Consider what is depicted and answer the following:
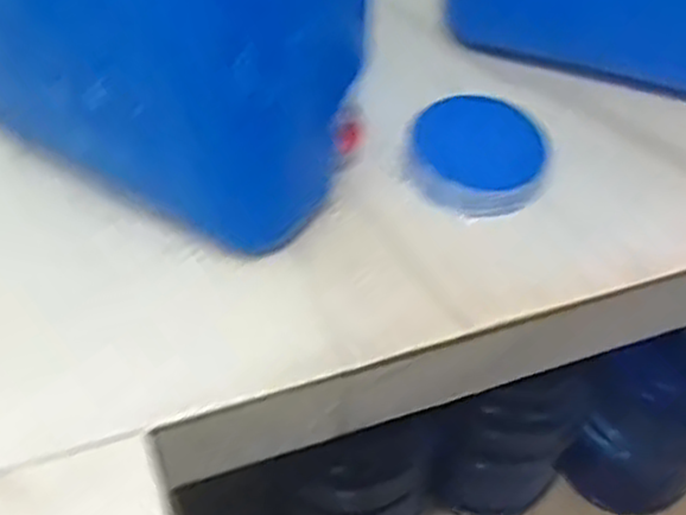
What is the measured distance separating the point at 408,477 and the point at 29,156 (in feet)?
2.698

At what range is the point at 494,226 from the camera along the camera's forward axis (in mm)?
705

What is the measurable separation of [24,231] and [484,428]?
31.00 inches

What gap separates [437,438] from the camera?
1255mm

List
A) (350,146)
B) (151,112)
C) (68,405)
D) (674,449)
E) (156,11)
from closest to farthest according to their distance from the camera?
(156,11) < (151,112) < (68,405) < (350,146) < (674,449)

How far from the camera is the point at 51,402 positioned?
62.8 cm

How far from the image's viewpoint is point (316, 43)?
581 mm

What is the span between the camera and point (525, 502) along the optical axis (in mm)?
1439

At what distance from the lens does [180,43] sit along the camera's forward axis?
529 millimetres

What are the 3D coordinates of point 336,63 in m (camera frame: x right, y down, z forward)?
(-0.004, -0.137, 0.619)

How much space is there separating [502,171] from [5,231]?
0.390 m

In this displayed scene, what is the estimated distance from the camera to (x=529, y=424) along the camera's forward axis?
1254 mm

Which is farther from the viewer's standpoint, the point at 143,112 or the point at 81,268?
the point at 81,268

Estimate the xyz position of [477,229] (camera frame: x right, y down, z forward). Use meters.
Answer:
(0.111, -0.023, 0.705)

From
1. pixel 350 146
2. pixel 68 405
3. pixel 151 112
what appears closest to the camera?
pixel 151 112

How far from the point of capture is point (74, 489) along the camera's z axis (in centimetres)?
54.3

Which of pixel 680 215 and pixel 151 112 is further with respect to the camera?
pixel 680 215

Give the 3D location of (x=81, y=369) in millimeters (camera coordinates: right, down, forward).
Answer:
(-191, 83, 643)

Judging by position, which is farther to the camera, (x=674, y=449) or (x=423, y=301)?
(x=674, y=449)

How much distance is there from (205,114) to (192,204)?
8.9 centimetres

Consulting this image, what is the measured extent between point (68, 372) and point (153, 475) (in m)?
0.134

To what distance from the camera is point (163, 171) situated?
0.615m

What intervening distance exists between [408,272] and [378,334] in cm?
5.9
